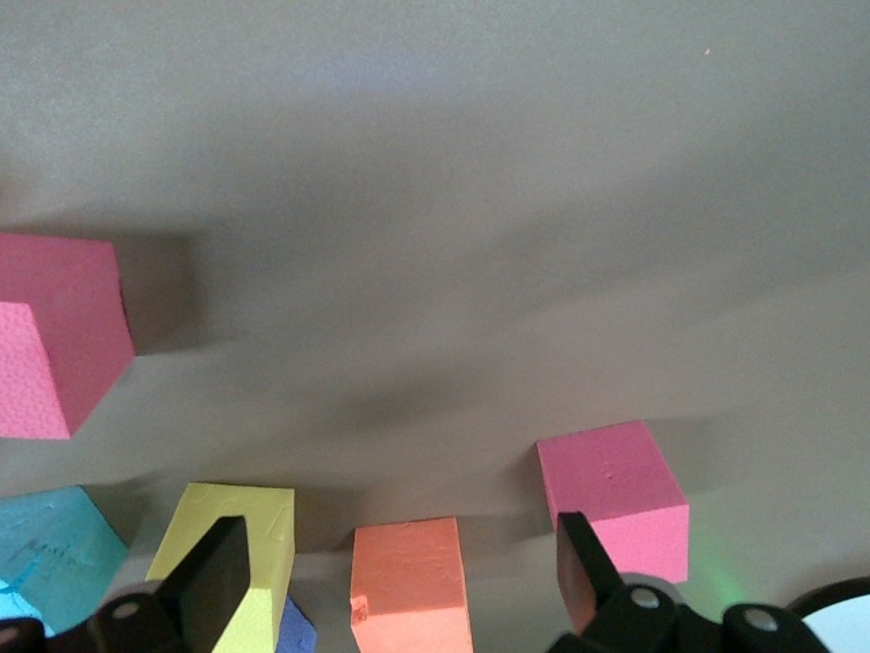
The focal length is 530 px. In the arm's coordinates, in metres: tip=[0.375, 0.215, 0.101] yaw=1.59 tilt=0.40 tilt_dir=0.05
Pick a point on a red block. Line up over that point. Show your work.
Red block: pixel (64, 336)
Where the gripper would land: (410, 341)
Offset right in the image: about -0.129 m
Offset up in the image: about 0.033 m
Image right, in the arm's axes = (cos(yaw), sin(yaw)) = (cos(1.59), sin(1.59)) = (-0.019, 1.000)
Image up, in the arm's axes = (-sin(yaw), cos(yaw)) = (-1.000, -0.019)
Move = offset right * image right + offset up * image up = -0.129 * (-0.019, 1.000) + 0.033 * (-1.000, -0.019) = (-0.031, -0.130) m
Goal = tip + move = (0.375, 0.215) + (-0.031, -0.130) = (0.344, 0.085) m
Length of the move = sqrt((-0.031)^2 + (-0.130)^2) = 0.134 m
Lined up already (within 0.02 m)? 0.134 >= 0.02, so no
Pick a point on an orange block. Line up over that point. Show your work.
Orange block: pixel (409, 601)
Where the gripper would land: (410, 341)
Offset right in the image: about -0.003 m
Offset up in the image: about -0.130 m
Image right, in the arm's axes = (cos(yaw), sin(yaw)) = (cos(1.59), sin(1.59)) = (-0.019, 1.000)
Image up, in the arm's axes = (-sin(yaw), cos(yaw)) = (-1.000, -0.019)
Move = offset right * image right + offset up * image up = -0.003 * (-0.019, 1.000) + (-0.130) * (-1.000, -0.019) = (0.130, -0.001) m
Goal = tip + move = (0.375, 0.215) + (0.130, -0.001) = (0.505, 0.214) m
Length of the move = sqrt(0.130^2 + (-0.001)^2) = 0.130 m
Lined up already (within 0.02 m)? 0.130 >= 0.02, so no
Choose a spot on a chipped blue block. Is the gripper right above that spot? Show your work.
Chipped blue block: pixel (61, 554)
Where the gripper would land: (410, 341)
Offset right in the image: about -0.187 m
Offset up in the image: about -0.106 m
Image right, in the arm's axes = (cos(yaw), sin(yaw)) = (cos(1.59), sin(1.59)) = (-0.019, 1.000)
Image up, in the arm's axes = (-sin(yaw), cos(yaw)) = (-1.000, -0.019)
Move = offset right * image right + offset up * image up = -0.187 * (-0.019, 1.000) + (-0.106) * (-1.000, -0.019) = (0.110, -0.185) m
Goal = tip + move = (0.375, 0.215) + (0.110, -0.185) = (0.485, 0.030) m
Length of the move = sqrt(0.110^2 + (-0.185)^2) = 0.215 m
Lined up (within 0.02 m)? 0.215 >= 0.02, so no
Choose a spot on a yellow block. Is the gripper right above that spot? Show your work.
Yellow block: pixel (264, 506)
Where the gripper would land: (410, 341)
Offset right in the image: about -0.084 m
Offset up in the image: about -0.096 m
Image right, in the arm's axes = (cos(yaw), sin(yaw)) = (cos(1.59), sin(1.59)) = (-0.019, 1.000)
Image up, in the arm's axes = (-sin(yaw), cos(yaw)) = (-1.000, -0.019)
Move = offset right * image right + offset up * image up = -0.084 * (-0.019, 1.000) + (-0.096) * (-1.000, -0.019) = (0.098, -0.082) m
Goal = tip + move = (0.375, 0.215) + (0.098, -0.082) = (0.473, 0.133) m
Length of the move = sqrt(0.098^2 + (-0.082)^2) = 0.128 m
Lined up (within 0.02 m)? 0.128 >= 0.02, so no
